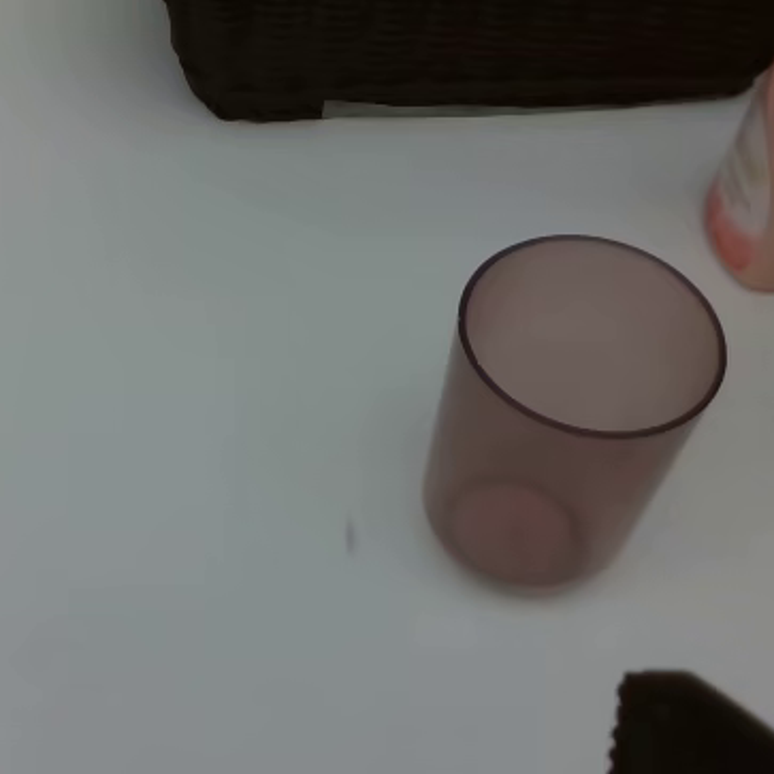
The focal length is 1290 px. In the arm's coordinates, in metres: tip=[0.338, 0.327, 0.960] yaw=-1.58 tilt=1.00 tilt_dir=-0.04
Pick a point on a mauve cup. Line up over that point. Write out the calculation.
Mauve cup: pixel (585, 372)
Going straight down, the gripper lands: below the image
Offset right in the image ≈ 0.114 m
Offset up in the image ≈ 0.175 m
Image right, in the arm's axes = (cos(yaw), sin(yaw)) = (cos(-1.58), sin(-1.58)) = (-0.009, -1.000)
Image up, in the arm's axes = (-sin(yaw), cos(yaw)) = (1.000, -0.009)
Move = offset right × image right + offset up × image up = 0.114 × (-0.009, -1.000) + 0.175 × (1.000, -0.009) = (0.174, -0.116) m
Goal = tip + move = (0.338, 0.327) + (0.174, -0.116) = (0.512, 0.211) m
Distance to move = √(0.174² + (-0.116)²) = 0.209 m
Already lined up (within 0.02 m)? 0.209 ≥ 0.02, so no
